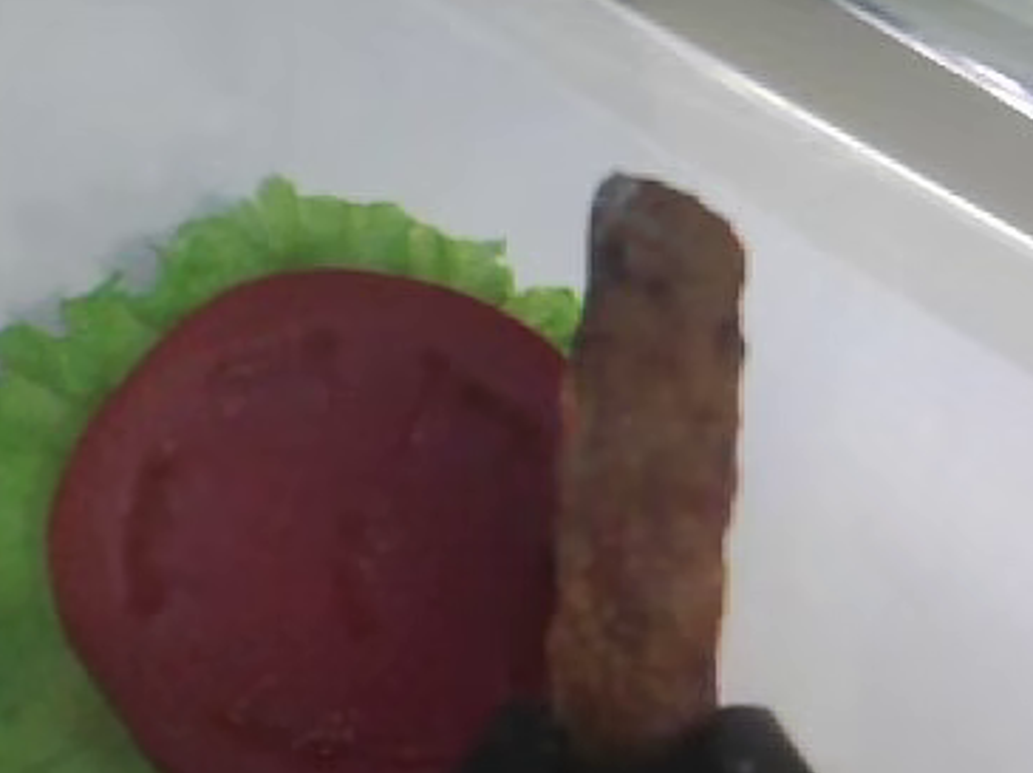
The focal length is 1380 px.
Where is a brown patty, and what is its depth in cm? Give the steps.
Location: (643, 556)
Opposite edges: (559, 606), (720, 617)
Apparent size = sqrt((720 - 559)^2 + (617 - 606)^2) = 161 px
Physical size ≈ 1.4 cm
Distance from the camera = focal length * physical size / apparent size = 1380 * 1.4 / 161 = 12.0 cm
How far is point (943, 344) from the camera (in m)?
0.24
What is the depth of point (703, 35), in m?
0.23
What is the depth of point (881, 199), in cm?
23.8
